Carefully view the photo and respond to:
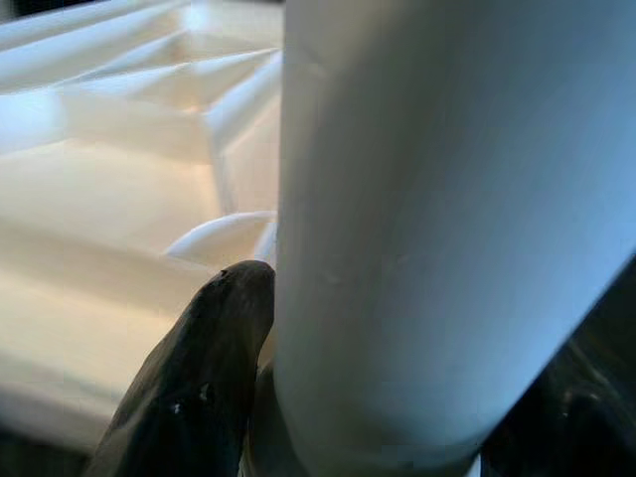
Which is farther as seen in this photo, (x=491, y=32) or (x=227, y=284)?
(x=227, y=284)

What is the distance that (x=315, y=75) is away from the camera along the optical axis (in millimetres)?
54

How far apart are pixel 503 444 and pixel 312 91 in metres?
0.058

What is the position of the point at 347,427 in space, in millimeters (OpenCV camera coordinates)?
(4, 28, 57)

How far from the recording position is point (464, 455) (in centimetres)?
6.0

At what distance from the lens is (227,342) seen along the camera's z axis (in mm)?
65

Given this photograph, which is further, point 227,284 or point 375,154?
point 227,284

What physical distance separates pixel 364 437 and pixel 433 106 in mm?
46

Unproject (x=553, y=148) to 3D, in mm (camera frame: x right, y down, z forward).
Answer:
(28, -10, 47)

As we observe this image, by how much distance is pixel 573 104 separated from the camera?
4.5 cm

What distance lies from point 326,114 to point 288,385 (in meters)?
0.042

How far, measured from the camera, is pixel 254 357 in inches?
2.79

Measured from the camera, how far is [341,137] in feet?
0.176

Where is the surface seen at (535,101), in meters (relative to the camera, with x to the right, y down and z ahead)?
(0.025, -0.015, 0.045)

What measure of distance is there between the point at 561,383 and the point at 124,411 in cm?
6.3

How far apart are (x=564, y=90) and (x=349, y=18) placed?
26mm

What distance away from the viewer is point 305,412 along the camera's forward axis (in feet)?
0.204

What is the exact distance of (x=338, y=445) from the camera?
60 mm

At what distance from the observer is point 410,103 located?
0.048 m
